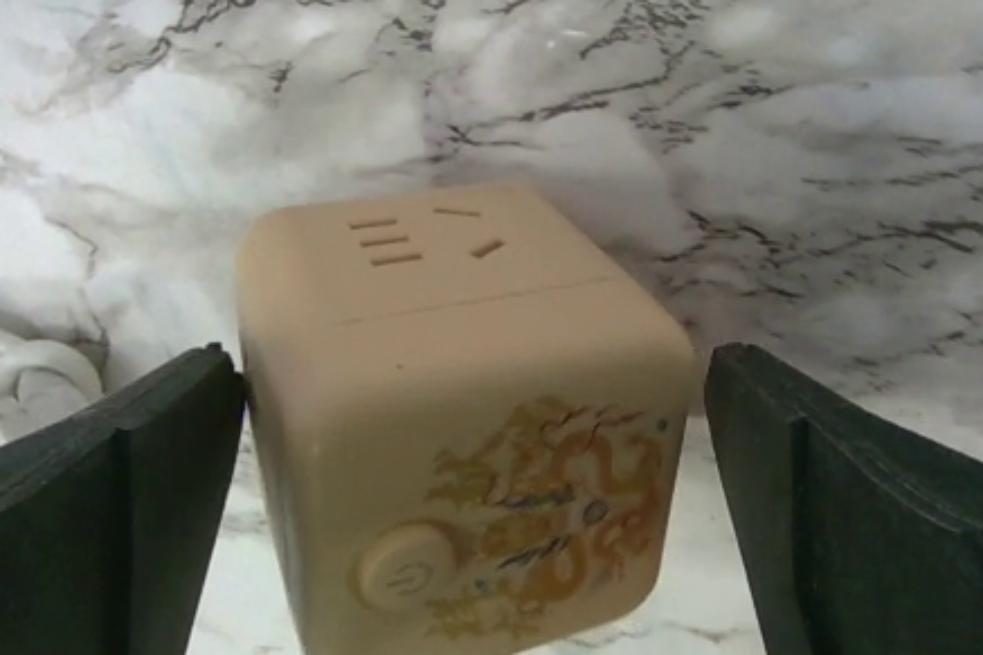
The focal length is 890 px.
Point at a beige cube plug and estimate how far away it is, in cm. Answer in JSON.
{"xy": [471, 390], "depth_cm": 10.8}
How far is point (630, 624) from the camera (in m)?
0.200
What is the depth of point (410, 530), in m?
0.112
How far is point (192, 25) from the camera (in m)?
0.184
